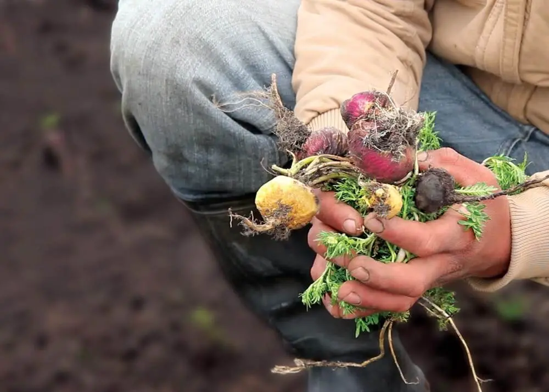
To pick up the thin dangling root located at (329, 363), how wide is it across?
0.5 cm
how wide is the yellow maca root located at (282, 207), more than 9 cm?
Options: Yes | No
No
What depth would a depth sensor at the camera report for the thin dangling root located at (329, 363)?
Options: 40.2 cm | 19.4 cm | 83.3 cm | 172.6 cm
83.3 cm
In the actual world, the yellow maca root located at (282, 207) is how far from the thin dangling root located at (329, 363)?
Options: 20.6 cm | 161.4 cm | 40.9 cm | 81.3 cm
20.6 cm
